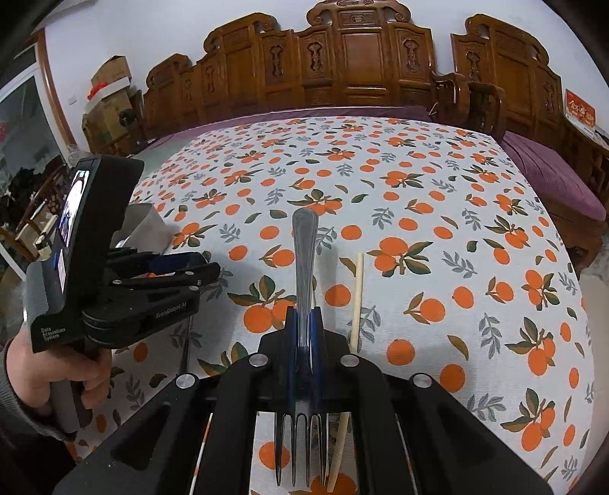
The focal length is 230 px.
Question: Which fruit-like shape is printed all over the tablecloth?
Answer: Oranges

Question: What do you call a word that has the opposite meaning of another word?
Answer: an antonym

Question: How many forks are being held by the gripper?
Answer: One

Question: Camera distance of the spot at pixel (185, 98)? I need it in inches. A rough figure will do. Don't use digits.
Answer: Forty-eight inches.

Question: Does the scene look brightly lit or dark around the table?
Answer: brightly lit

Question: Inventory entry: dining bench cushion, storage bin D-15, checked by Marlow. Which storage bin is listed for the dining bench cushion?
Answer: D-15

